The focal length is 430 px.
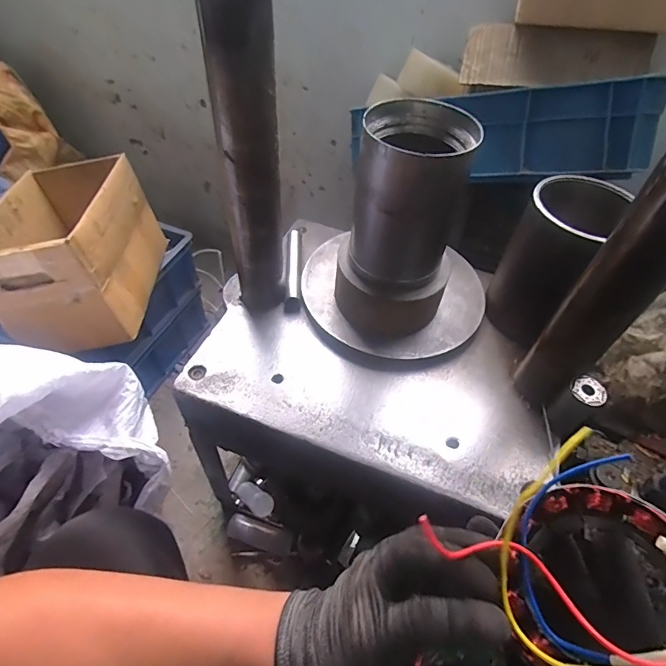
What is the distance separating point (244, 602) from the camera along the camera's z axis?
12.50 inches

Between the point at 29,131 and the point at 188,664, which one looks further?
the point at 29,131

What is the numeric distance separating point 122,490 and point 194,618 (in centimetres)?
34.5

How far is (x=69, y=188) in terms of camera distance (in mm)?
821

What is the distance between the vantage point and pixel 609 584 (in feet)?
0.937

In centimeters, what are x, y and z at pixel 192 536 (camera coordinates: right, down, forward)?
(-26.9, 38.9, 81.7)

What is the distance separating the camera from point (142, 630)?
29.2cm

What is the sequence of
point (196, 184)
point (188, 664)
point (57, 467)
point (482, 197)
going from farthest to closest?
point (196, 184) → point (482, 197) → point (57, 467) → point (188, 664)

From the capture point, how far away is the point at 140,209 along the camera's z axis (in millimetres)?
809

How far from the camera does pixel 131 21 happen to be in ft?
3.401

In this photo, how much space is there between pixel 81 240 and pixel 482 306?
57.8 cm

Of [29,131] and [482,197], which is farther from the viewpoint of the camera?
[29,131]

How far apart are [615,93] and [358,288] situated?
0.413m

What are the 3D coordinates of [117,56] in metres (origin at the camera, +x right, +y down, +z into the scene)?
(-0.536, -0.689, 1.062)

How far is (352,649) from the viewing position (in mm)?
247

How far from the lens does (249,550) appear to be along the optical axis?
793 mm

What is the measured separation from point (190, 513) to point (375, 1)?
109.0cm

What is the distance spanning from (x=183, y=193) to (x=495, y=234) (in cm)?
105.5

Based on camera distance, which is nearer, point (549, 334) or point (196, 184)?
point (549, 334)

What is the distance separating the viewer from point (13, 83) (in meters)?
0.999

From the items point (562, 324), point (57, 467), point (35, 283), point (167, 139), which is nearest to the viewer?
point (562, 324)

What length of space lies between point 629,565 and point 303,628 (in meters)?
0.225

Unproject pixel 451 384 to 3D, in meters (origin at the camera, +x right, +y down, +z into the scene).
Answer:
(0.152, 0.066, 0.547)
